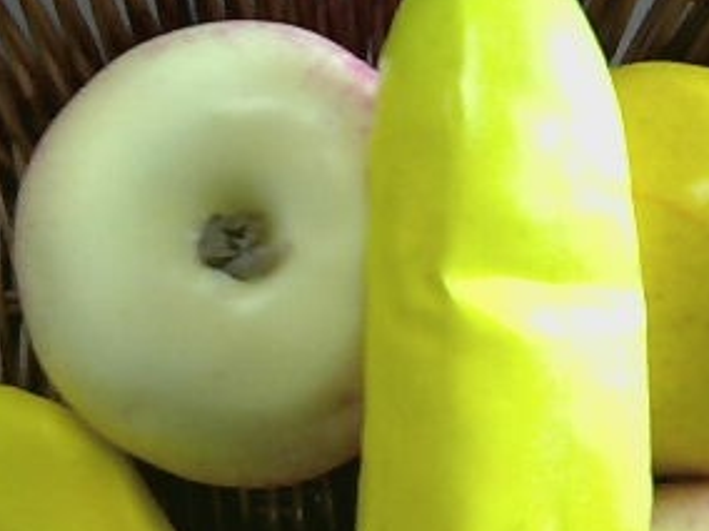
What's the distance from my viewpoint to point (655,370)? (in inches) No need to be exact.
7 in
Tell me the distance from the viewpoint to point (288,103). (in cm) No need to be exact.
18 cm
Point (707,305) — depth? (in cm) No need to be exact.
18 cm
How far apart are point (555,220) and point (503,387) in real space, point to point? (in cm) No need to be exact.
2 cm
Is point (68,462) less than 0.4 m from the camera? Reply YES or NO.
YES
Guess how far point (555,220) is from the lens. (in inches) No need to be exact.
6 in
